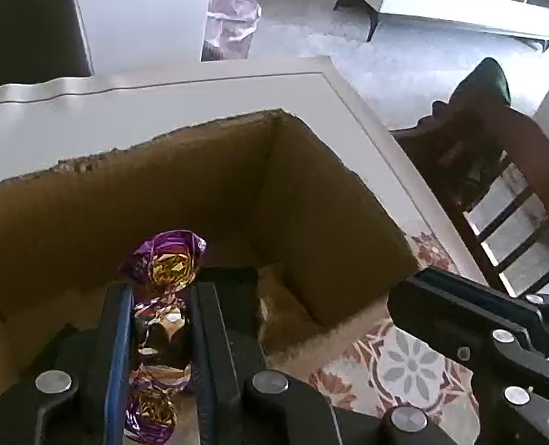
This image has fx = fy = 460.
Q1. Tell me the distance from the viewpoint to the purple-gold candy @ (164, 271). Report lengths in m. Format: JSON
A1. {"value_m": 0.12}

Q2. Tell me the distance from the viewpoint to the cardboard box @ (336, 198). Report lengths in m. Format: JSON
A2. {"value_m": 0.30}

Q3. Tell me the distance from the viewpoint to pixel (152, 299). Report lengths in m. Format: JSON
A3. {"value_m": 0.12}

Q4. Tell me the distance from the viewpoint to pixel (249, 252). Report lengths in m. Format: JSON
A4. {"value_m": 0.40}

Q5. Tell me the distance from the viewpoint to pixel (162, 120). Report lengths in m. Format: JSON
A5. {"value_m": 0.49}

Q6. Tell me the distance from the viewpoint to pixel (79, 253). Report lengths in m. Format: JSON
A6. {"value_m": 0.29}

